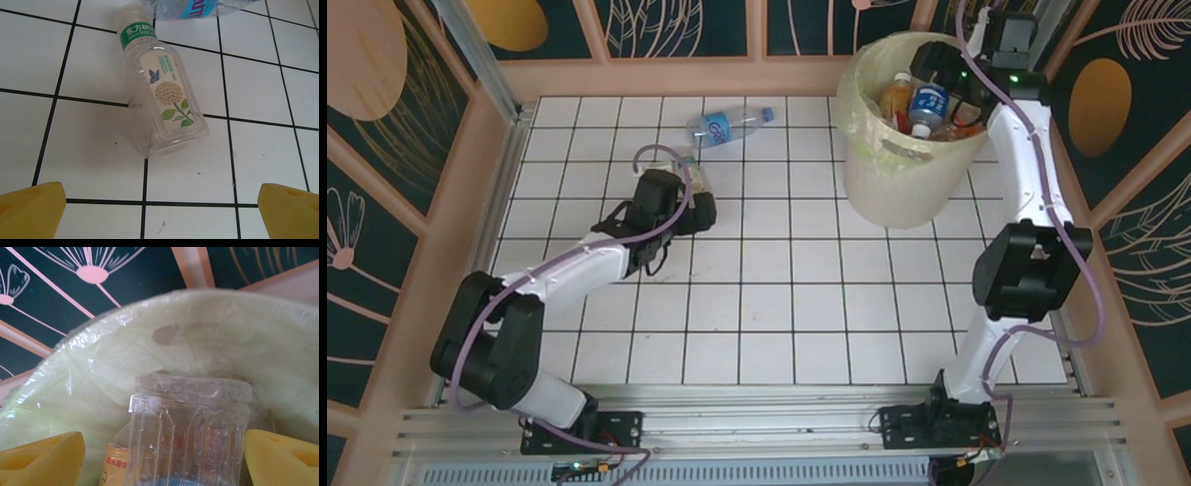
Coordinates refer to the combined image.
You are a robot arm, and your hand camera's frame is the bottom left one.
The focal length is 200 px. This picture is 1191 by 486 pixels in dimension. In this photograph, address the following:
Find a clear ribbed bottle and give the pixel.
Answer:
(192, 431)

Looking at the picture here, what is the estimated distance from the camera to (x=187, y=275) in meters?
0.298

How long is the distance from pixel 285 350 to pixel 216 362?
6.2 centimetres

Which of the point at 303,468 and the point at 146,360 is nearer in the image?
the point at 303,468

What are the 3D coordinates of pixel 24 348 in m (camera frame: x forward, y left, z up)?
(0.409, 0.284, 0.043)

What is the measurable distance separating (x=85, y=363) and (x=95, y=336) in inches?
1.12

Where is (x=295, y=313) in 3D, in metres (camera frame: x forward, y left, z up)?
(0.092, -0.064, 0.026)

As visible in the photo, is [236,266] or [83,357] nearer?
[83,357]

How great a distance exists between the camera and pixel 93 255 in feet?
0.839

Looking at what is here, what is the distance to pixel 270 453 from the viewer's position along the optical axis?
2.83 inches

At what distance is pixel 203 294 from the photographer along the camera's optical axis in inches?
4.54

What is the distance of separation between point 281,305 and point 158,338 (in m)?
0.091

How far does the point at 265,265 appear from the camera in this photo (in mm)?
296

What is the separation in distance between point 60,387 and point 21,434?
0.149 feet

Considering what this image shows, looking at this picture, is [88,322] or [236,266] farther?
[236,266]

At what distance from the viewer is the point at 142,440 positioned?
14.9 cm

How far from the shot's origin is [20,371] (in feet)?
1.588

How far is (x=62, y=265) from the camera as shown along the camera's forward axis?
0.867 feet

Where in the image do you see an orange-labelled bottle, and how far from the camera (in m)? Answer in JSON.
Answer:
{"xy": [113, 466], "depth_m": 0.143}
